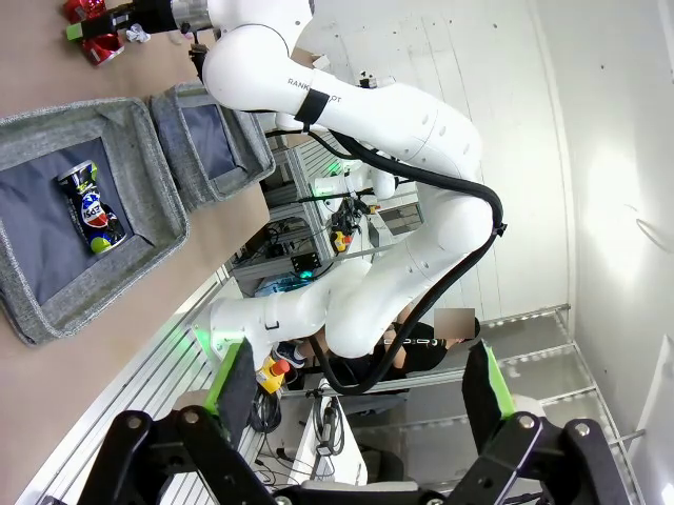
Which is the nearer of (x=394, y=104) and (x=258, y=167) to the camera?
(x=394, y=104)

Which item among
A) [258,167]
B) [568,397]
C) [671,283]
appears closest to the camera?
[258,167]

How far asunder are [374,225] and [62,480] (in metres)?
2.527

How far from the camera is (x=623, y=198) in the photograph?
200.8cm

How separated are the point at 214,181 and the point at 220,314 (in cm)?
31.5

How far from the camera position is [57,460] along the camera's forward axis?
39.4 centimetres

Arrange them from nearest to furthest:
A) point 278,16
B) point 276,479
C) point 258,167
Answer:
point 278,16 → point 258,167 → point 276,479

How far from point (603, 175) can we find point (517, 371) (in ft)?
6.200

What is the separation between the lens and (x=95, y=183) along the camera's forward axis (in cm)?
39.0

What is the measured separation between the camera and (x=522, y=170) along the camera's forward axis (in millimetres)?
3049

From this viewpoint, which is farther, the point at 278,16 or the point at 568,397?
the point at 568,397

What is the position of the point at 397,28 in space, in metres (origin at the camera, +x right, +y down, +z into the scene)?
(0.477, -1.938, 2.817)

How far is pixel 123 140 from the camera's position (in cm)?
47.0

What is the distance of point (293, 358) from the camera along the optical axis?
1.007 m

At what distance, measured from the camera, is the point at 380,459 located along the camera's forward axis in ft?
8.900

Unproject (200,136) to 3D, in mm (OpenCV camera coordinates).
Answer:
(-284, -246, 712)

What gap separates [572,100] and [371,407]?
9.214 ft

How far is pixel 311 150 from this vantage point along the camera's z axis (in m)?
2.017

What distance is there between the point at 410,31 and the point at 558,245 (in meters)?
2.368

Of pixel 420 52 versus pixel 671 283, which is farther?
pixel 420 52

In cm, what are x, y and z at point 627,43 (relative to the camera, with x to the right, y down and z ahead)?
(159.0, -119.1, 144.3)

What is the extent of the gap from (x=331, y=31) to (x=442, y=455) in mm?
3695

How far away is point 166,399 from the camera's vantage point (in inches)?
26.04
